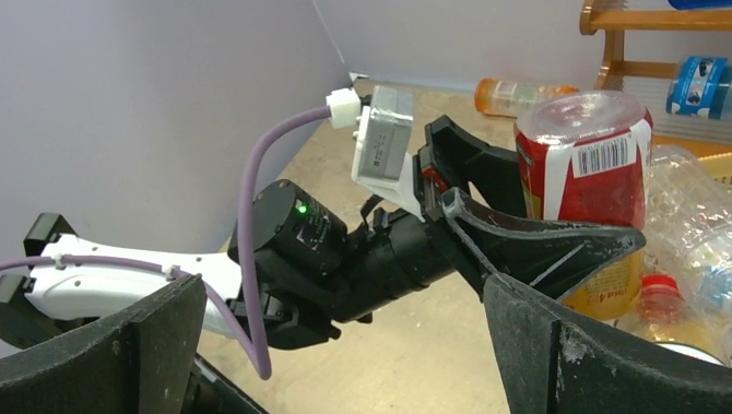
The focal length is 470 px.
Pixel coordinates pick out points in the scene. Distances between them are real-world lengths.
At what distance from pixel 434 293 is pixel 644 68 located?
410 mm

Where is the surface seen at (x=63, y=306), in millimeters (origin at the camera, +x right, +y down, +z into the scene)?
(-252, 83, 377)

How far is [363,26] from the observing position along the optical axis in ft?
3.40

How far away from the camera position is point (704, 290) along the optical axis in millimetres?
294

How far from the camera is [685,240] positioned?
0.32 m

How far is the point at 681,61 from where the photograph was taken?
53.7 centimetres

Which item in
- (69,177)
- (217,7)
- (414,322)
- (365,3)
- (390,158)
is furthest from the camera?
(365,3)

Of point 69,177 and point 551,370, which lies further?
point 69,177

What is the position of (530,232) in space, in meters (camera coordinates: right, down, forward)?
(0.090, 0.014, 0.263)

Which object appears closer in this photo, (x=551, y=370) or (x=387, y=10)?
(x=551, y=370)

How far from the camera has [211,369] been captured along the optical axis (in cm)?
79.5

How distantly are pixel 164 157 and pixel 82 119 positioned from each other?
15.8 centimetres

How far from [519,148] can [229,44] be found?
796 mm

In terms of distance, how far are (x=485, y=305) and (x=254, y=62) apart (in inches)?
37.02

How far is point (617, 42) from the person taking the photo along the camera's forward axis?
0.60m

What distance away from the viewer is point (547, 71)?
33.36 inches

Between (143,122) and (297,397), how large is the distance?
21.64 inches

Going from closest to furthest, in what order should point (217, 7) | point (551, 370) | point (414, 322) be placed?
1. point (551, 370)
2. point (414, 322)
3. point (217, 7)

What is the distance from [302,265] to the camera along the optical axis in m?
0.30

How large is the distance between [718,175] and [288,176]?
79.9cm

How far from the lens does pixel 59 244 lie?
0.39 meters

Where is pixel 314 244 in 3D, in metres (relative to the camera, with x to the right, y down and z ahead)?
(-0.033, 0.023, 0.294)
